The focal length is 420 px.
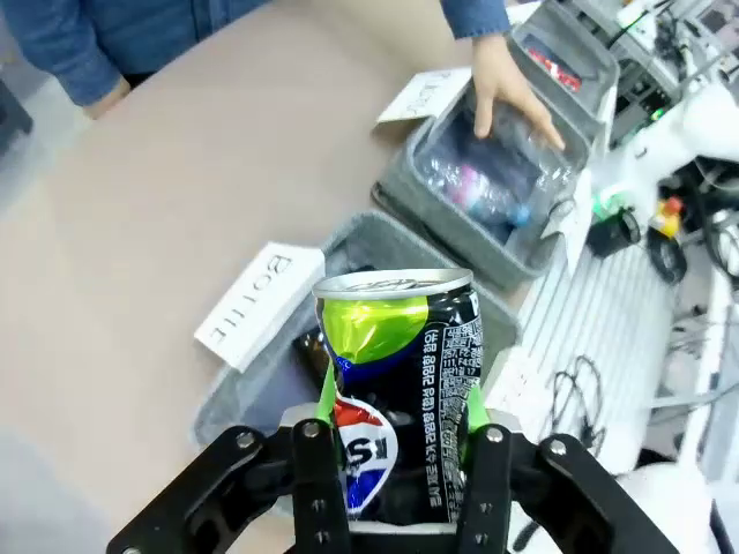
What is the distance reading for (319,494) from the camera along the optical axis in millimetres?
89

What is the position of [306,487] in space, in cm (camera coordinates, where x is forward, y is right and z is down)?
(9.1, -1.7, 4.5)

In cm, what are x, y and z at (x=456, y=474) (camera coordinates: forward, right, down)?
(12.2, 2.5, 5.6)

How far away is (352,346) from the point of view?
12.2cm

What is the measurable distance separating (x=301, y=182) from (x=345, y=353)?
15.59 inches

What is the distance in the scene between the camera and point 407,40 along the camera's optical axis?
0.598 meters

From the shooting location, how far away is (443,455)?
0.122 meters

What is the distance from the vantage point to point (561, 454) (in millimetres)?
99

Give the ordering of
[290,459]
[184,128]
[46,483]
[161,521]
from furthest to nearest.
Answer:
[184,128] > [46,483] > [290,459] > [161,521]

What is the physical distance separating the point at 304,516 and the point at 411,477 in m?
0.048

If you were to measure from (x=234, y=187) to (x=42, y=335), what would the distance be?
0.270 metres

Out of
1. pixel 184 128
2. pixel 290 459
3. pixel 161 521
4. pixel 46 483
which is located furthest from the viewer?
pixel 184 128

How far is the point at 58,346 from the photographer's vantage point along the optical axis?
1.105ft

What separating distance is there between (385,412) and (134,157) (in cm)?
45.7

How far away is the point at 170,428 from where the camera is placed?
1.141 ft

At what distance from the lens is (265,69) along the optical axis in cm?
49.2

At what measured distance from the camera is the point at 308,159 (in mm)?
486

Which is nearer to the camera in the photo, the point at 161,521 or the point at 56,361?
the point at 161,521

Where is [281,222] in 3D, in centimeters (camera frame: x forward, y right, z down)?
(45.3, -10.9, -8.6)

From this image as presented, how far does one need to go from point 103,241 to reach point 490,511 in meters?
0.451

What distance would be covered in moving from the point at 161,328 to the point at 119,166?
0.674ft

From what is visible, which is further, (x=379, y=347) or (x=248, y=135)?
(x=248, y=135)

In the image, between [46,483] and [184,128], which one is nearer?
[46,483]
